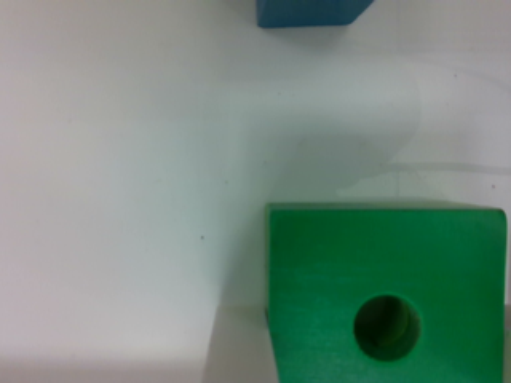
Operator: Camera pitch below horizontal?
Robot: 86°
